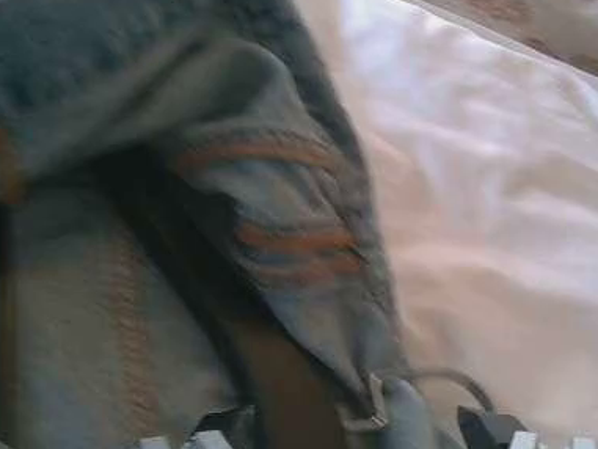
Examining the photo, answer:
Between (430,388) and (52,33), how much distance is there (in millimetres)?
236

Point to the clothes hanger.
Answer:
[405, 410]

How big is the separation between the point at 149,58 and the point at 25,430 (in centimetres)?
15.4

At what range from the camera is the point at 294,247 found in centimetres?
26.5

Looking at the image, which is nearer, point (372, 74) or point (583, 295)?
point (583, 295)

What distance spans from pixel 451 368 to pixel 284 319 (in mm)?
117

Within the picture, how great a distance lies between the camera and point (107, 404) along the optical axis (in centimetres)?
22.8

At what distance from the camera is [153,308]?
0.874 ft

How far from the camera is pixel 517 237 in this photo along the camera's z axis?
42.0 centimetres

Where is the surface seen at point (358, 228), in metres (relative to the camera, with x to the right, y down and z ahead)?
(0.028, 0.002, 0.286)

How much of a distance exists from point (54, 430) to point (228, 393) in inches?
2.72

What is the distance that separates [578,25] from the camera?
2.945m

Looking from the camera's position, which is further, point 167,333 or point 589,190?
point 589,190

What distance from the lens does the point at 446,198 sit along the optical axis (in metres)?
0.424

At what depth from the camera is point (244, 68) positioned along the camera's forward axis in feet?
0.894

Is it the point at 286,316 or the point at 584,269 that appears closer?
the point at 286,316

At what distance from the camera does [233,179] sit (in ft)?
0.874

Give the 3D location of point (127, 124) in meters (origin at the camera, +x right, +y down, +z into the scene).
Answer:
(-0.071, -0.041, 0.266)
